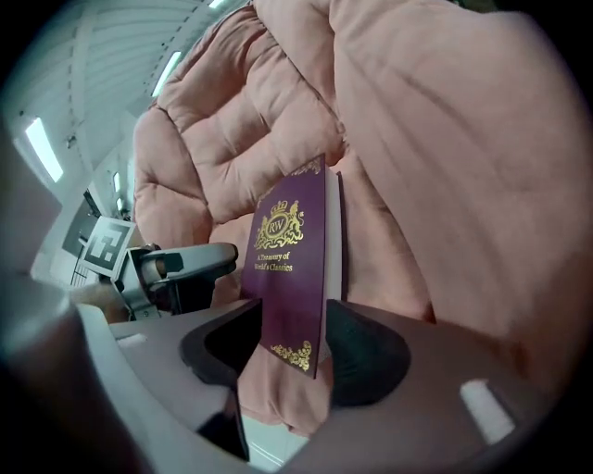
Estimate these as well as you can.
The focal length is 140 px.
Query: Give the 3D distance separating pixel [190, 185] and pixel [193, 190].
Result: The direct distance between pixel [190, 185] and pixel [193, 190] works out to 0.6 inches.
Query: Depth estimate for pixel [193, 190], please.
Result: The camera sees pixel [193, 190] at a depth of 12.5 inches.
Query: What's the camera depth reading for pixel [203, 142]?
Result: By my estimate, pixel [203, 142] is 10.5 inches from the camera.
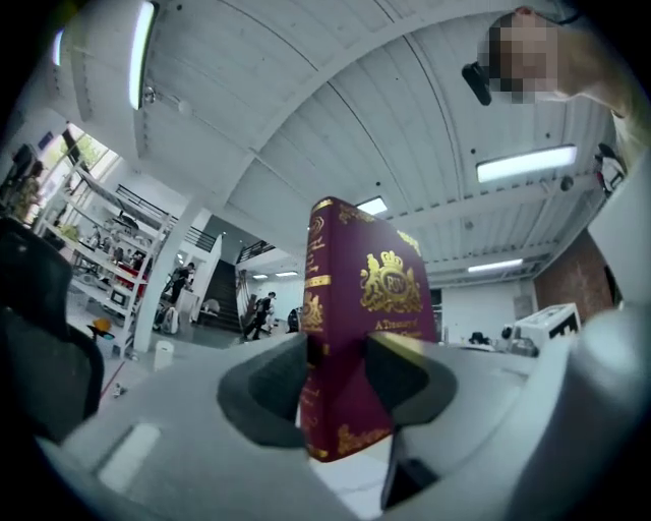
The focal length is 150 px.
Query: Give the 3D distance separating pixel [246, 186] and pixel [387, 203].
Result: The direct distance between pixel [246, 186] and pixel [387, 203] works out to 89.1 inches.
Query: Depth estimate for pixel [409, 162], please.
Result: The camera sees pixel [409, 162] at a depth of 58.2 inches.
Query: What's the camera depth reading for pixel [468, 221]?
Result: By my estimate, pixel [468, 221] is 80.8 inches from the camera.
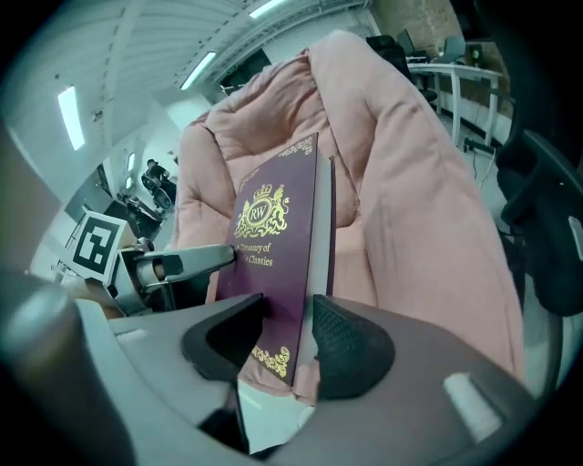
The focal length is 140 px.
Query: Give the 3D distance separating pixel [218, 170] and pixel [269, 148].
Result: The direct distance between pixel [218, 170] and pixel [269, 148] works out to 6.9 inches.
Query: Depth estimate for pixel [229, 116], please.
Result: The camera sees pixel [229, 116] at a depth of 12.2 inches.
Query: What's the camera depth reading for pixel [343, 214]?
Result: By my estimate, pixel [343, 214] is 12.1 inches from the camera.
